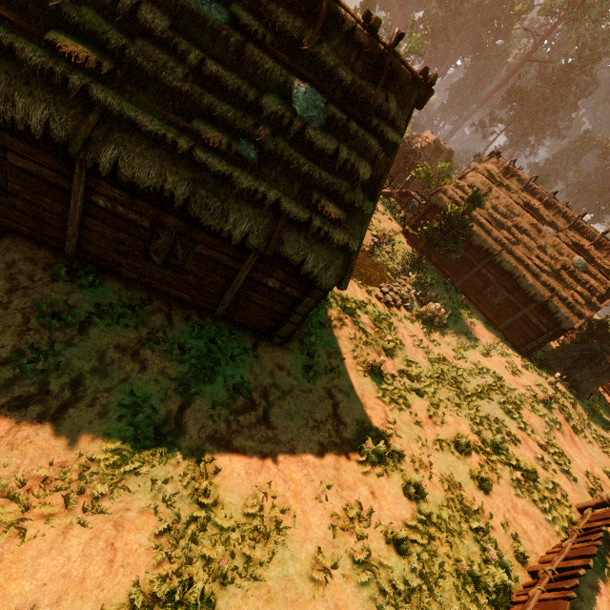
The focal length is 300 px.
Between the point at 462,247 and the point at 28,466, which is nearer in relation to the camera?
the point at 28,466

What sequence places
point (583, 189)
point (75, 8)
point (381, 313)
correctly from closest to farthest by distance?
point (75, 8) → point (381, 313) → point (583, 189)

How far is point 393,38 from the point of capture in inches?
313

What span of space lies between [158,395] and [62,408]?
168 centimetres

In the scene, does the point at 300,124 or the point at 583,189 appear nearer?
the point at 300,124

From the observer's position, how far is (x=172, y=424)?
6.55m

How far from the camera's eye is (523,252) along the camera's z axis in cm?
2003

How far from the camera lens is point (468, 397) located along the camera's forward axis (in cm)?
1256

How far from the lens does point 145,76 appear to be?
6.09 m

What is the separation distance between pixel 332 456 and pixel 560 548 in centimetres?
620

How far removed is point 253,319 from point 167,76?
614cm

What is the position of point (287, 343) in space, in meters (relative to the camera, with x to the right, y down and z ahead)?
(-0.59, 1.29, 10.16)

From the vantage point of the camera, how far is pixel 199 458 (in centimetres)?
627

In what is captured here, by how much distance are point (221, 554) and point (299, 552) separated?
4.44ft

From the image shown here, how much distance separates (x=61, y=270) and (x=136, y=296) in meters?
1.71

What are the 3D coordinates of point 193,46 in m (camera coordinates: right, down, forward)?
(-2.31, -5.34, 6.29)

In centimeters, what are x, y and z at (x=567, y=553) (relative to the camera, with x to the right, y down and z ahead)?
(618, 585, 718)

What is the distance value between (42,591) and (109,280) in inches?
245

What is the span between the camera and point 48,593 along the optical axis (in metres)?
3.94

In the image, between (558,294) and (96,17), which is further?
(558,294)

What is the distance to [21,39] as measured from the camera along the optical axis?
17.1 feet

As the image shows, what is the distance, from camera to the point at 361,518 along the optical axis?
621 cm

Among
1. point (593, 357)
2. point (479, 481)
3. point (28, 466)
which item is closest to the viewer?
point (28, 466)
